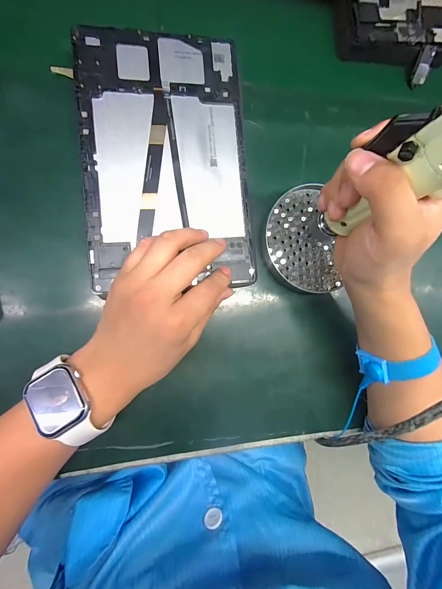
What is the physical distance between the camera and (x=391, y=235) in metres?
0.167

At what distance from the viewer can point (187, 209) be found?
0.258 m

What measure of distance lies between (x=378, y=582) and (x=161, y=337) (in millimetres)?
336

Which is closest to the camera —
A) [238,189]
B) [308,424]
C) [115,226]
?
[115,226]

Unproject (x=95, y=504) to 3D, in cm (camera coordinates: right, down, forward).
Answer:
(-12.8, 21.3, 27.8)

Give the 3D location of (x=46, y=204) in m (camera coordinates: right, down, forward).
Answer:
(-0.179, -0.093, 0.282)

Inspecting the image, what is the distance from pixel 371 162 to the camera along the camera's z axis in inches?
6.50

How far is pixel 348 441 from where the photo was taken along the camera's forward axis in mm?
259

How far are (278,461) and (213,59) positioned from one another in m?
0.497

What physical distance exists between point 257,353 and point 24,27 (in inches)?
15.28

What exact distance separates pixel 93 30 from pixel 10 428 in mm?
344

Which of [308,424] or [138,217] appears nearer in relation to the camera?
[138,217]

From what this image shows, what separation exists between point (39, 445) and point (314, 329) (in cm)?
27.7

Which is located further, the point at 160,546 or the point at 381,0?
the point at 381,0

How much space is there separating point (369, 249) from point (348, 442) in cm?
18.7

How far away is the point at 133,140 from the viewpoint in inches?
9.81

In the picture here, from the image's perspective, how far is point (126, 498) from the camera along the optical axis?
277 mm

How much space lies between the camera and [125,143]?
248 mm

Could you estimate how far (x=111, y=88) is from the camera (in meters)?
0.245

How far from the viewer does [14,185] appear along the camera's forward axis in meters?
0.261

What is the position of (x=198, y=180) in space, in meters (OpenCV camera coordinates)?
(-0.022, -0.109, 0.262)

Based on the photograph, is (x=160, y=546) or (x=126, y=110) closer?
(x=126, y=110)

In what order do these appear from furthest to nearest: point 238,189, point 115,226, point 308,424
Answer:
point 308,424 > point 238,189 > point 115,226
